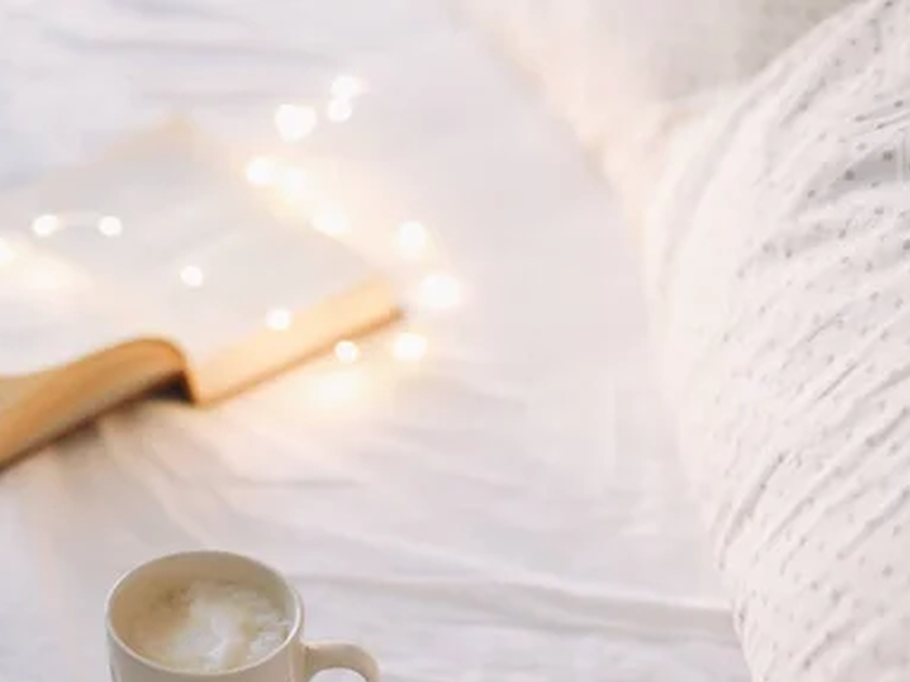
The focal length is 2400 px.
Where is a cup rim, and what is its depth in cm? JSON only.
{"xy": [215, 554], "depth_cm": 105.9}
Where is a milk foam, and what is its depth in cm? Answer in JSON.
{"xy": [207, 626], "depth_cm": 104.3}
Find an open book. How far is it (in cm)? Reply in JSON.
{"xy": [86, 298], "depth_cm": 133.0}
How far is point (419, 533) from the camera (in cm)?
122.7
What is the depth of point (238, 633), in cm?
103.9
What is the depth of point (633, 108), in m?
1.433
